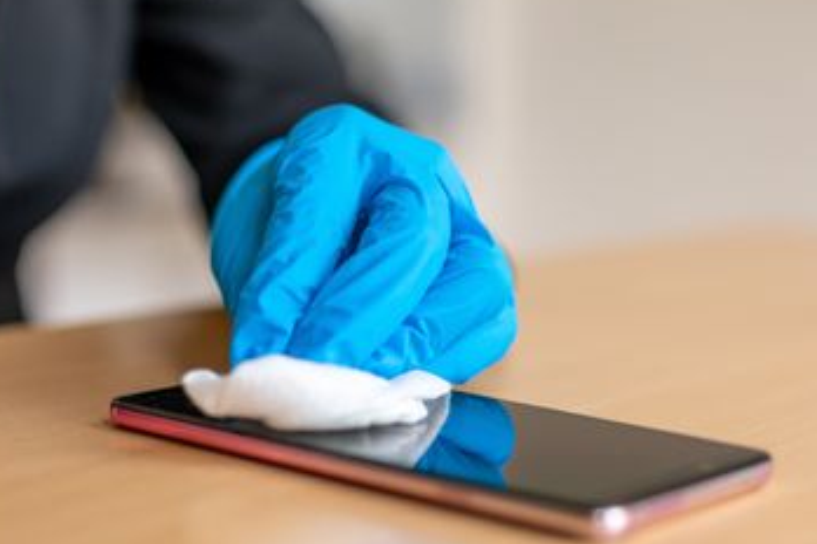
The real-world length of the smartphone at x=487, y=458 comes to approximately 16.4 centimeters.
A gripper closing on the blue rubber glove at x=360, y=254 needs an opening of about 9.1 centimeters.
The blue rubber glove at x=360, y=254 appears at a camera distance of 68.4 centimeters.
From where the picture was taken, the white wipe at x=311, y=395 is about 63.2 centimeters away.
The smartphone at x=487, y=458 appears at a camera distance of 61.9 centimeters.
